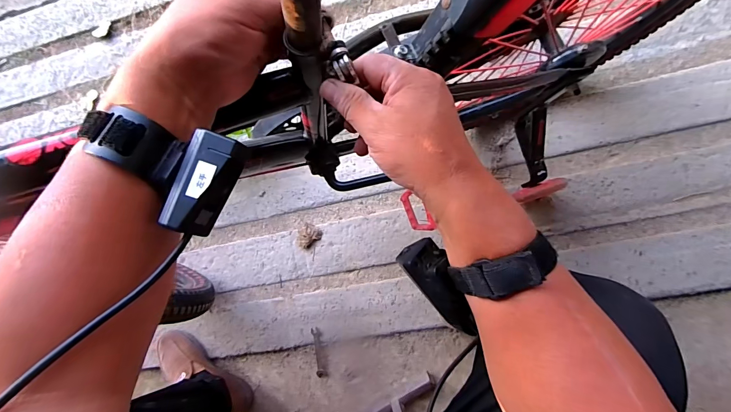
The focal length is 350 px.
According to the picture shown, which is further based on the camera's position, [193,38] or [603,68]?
[603,68]

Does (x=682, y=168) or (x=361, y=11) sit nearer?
(x=682, y=168)

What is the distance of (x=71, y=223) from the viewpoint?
21.3 cm

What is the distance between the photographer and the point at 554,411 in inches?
8.44

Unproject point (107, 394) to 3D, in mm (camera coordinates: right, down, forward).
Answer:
(-159, 116, 217)

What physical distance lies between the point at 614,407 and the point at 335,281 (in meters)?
0.65

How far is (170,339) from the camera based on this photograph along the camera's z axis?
0.84 meters

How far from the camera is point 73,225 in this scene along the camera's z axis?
213mm

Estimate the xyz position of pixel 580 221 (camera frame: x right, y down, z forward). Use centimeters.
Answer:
(42.9, 3.1, 70.2)

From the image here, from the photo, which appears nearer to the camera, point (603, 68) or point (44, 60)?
point (603, 68)

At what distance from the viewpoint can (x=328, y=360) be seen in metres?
0.81

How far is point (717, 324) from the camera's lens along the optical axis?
0.66 metres

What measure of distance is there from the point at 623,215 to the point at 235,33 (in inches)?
29.87

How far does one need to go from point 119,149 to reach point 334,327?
665mm

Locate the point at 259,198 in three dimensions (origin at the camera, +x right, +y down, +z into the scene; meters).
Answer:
(-0.257, -0.019, 0.855)

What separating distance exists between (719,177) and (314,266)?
2.679 feet

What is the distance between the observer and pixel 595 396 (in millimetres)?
202

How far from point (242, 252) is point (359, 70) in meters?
0.69

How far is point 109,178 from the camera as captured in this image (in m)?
0.22

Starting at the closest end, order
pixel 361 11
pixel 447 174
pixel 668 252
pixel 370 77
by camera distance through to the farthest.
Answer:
pixel 447 174 → pixel 370 77 → pixel 668 252 → pixel 361 11

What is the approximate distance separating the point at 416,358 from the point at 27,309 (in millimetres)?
701

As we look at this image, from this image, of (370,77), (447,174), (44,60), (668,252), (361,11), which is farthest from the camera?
(44,60)

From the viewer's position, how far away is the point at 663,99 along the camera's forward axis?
687mm
